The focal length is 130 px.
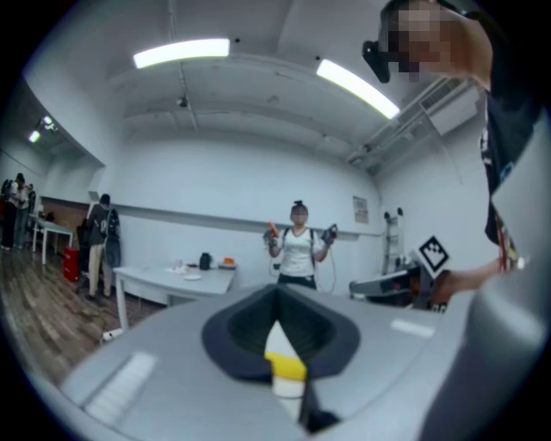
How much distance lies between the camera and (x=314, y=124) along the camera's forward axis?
195.4 centimetres

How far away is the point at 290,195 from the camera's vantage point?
209.0 centimetres

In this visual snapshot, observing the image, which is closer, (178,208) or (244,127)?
(178,208)

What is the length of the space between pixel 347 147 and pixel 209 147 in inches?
103.85

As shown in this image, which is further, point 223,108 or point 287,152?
point 287,152

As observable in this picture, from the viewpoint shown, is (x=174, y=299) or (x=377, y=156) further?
(x=377, y=156)

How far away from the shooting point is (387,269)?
221.2 cm

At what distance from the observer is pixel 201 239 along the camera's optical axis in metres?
1.728

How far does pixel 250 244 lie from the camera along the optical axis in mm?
1885

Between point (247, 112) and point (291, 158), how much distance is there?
109.0 centimetres

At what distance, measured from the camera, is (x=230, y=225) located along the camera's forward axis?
1866 millimetres

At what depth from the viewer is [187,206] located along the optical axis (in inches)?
65.29

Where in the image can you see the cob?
[287,366]

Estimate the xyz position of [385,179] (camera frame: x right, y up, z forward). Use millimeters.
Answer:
(2562, 962, 2455)

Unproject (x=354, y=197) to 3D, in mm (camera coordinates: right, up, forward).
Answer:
(1626, 475, 2453)

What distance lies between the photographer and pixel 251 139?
83.96 inches

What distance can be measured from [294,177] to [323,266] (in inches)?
64.11

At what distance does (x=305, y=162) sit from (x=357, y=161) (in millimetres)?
1303
